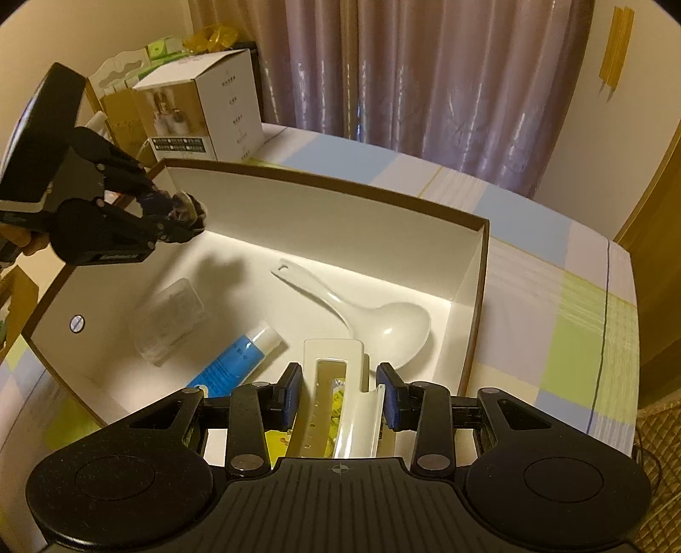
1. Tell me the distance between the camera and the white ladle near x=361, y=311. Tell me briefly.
The depth is 299 millimetres.
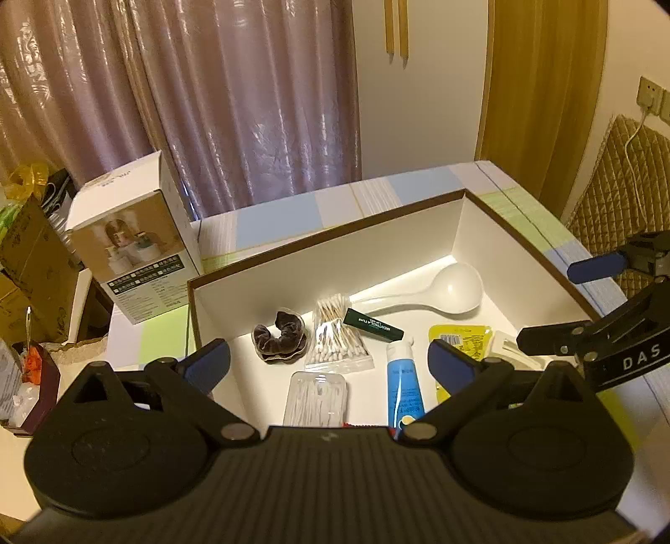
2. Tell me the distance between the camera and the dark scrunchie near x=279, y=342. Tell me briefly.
The depth is 332 millimetres.
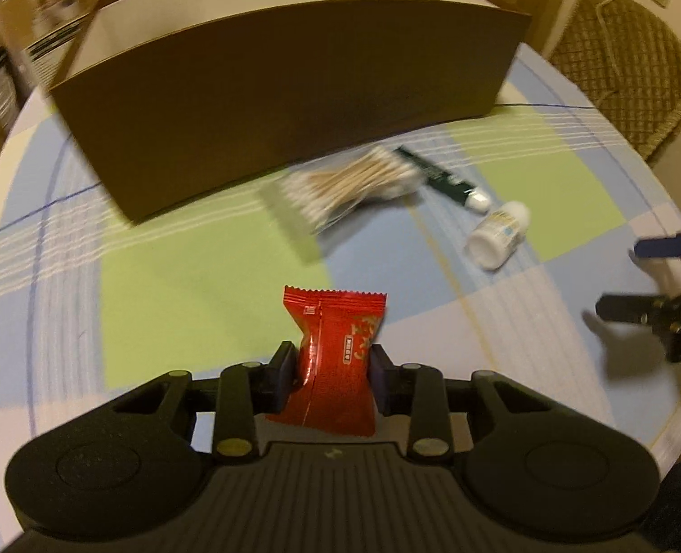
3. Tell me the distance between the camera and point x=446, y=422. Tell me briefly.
The depth is 70 millimetres.
